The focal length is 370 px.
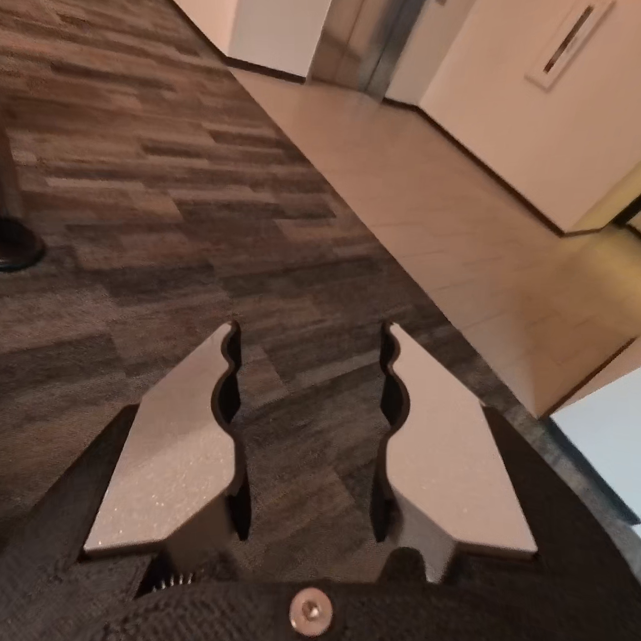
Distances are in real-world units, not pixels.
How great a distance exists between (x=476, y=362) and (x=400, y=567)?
84.09 inches

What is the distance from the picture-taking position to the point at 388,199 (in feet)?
9.737

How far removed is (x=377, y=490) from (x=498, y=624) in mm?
29

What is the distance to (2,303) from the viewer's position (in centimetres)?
117.1

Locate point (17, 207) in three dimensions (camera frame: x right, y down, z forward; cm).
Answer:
(-113.0, -40.4, 138.6)

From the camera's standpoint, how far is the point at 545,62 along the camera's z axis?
13.141 ft

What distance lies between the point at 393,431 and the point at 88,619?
2.76 inches

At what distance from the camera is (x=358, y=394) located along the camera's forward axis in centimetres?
152.3

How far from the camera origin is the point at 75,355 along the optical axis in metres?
1.152

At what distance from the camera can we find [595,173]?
3.842m

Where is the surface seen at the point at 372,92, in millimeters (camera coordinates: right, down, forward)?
(610, -2651, 4716)

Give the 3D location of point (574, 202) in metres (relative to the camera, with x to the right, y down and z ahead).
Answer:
(2.605, -1.161, 4.001)

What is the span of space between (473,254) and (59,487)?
10.412 ft

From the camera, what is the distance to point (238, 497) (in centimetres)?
6.8

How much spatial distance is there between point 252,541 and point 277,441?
0.324 m

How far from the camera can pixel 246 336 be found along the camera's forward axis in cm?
149.2

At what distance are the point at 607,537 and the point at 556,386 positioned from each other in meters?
2.524

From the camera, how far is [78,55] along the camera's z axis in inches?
97.77
